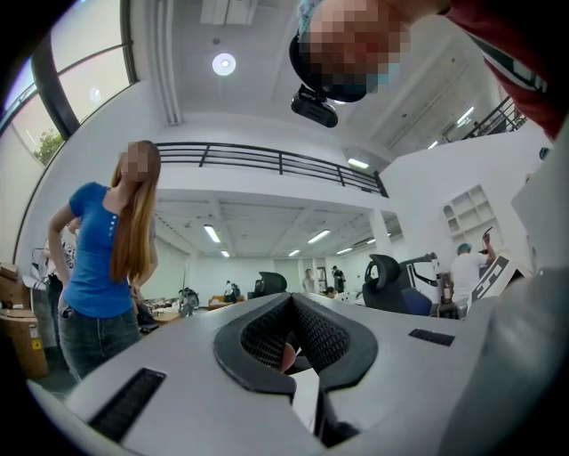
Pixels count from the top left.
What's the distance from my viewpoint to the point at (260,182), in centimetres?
201.8cm

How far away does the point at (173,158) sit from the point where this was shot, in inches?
73.9in

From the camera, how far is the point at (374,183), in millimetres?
3420mm

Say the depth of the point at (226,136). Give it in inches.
98.6in

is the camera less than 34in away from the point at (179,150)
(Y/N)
N

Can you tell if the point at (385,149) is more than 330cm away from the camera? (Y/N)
Y

